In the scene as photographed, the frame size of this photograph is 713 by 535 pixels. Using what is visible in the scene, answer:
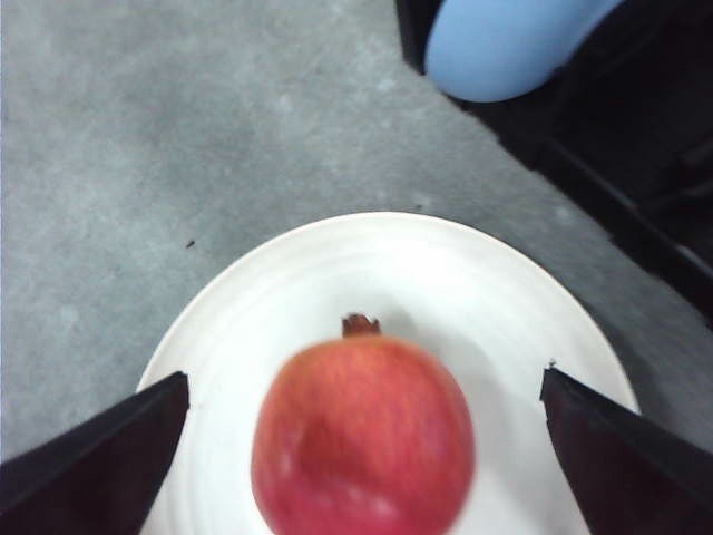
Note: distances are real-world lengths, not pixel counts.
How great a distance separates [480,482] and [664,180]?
142 mm

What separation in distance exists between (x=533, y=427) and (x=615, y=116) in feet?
0.45

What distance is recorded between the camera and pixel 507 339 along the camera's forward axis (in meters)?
0.22

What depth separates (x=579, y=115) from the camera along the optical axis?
8.54 inches

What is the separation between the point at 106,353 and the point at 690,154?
0.28 meters

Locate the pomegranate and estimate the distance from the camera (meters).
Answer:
[363,439], 0.141 meters

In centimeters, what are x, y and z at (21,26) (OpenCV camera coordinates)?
(-24.0, -16.7, 34.8)

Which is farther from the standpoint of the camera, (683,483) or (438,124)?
(438,124)

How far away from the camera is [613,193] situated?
0.21m

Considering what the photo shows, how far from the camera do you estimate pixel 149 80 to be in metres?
0.31

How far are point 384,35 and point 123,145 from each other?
16.3cm

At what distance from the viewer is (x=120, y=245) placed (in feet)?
0.89

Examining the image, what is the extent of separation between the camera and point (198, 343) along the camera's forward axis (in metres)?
0.23

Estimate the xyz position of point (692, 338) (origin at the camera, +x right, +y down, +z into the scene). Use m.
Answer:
(0.131, 0.029, 0.203)

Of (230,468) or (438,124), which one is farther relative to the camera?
(438,124)

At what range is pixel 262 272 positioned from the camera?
232 mm

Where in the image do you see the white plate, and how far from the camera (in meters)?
[446,268], 0.226 meters

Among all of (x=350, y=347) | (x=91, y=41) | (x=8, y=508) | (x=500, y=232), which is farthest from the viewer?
(x=91, y=41)

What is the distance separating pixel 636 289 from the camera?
8.39 inches
